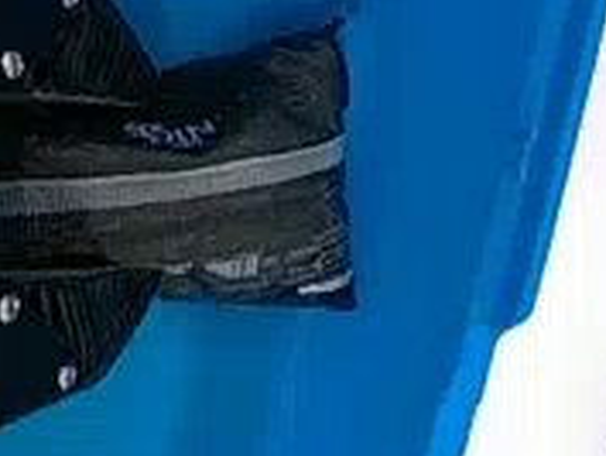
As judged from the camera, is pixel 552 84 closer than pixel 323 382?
Yes

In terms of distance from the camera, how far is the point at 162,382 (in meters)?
0.24

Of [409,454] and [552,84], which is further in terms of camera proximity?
[409,454]

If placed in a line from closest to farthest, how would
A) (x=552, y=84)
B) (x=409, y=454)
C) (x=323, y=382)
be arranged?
(x=552, y=84) < (x=409, y=454) < (x=323, y=382)

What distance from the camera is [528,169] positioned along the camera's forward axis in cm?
19.1

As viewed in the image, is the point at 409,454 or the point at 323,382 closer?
the point at 409,454

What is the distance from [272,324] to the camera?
0.826 feet

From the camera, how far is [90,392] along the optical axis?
9.16 inches

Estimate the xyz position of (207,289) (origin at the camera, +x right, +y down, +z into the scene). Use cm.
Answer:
(-2.5, 1.7, 20.8)

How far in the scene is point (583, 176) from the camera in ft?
0.98

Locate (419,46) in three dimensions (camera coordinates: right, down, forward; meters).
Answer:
(0.034, -0.053, 0.209)

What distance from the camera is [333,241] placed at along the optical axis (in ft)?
0.71

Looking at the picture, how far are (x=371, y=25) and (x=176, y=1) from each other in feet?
0.19

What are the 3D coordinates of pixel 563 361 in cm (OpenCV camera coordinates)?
(11.9, 6.1, 33.0)

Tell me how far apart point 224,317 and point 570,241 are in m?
0.15

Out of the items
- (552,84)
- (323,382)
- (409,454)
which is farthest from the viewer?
(323,382)

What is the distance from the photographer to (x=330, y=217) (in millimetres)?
215

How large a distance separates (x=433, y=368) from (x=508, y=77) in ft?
0.28

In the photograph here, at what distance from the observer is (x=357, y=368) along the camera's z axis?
0.23 meters

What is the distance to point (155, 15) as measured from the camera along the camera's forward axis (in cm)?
21.0

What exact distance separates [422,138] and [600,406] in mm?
216

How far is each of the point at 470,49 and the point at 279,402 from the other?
0.450ft
